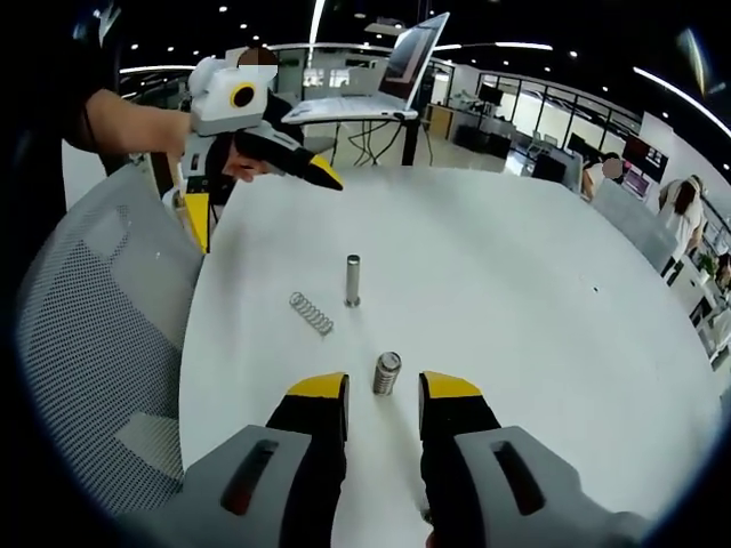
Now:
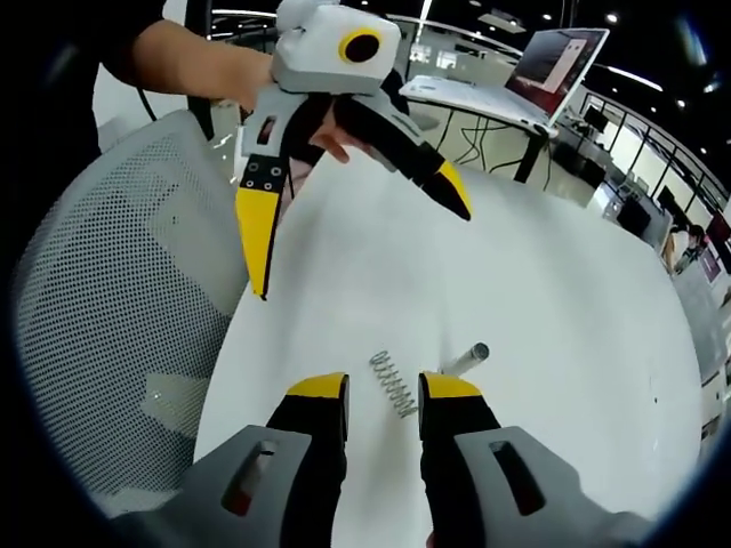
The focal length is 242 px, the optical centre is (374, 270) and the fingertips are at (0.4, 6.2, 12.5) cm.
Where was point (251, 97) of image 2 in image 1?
[179, 145]
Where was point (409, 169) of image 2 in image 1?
[292, 169]
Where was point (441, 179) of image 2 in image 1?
[313, 168]
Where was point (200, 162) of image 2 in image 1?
[147, 206]
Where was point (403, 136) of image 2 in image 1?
[282, 147]
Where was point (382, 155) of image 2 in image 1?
[272, 166]
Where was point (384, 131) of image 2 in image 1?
[269, 148]
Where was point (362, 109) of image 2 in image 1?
[252, 136]
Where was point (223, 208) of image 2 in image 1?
[167, 241]
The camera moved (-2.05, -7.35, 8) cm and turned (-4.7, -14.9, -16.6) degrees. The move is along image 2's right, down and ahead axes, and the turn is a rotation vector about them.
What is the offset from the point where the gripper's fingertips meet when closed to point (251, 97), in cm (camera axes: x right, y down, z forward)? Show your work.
Match in image 1: (179, 145)
Lens distortion: too large to triangulate
Estimated depth: about 13.1 cm
Right of the camera: about -9.3 cm
Down from the camera: about -13.1 cm
Offset = (right, down, depth) - fingertips = (-9.3, -13.1, 13.1) - (0.4, 6.2, 12.5) = (-9.7, -19.3, 0.6) cm
Between the fingers? no
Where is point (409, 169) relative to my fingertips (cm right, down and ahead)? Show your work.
Match in image 1: (292, 169)
Lens distortion: too large to triangulate
Estimated depth: about 17.1 cm
Right of the camera: about 2.6 cm
Down from the camera: about -7.7 cm
Offset = (right, down, depth) - fingertips = (2.6, -7.7, 17.1) - (0.4, 6.2, 12.5) = (2.2, -13.9, 4.6) cm
Between the fingers? no
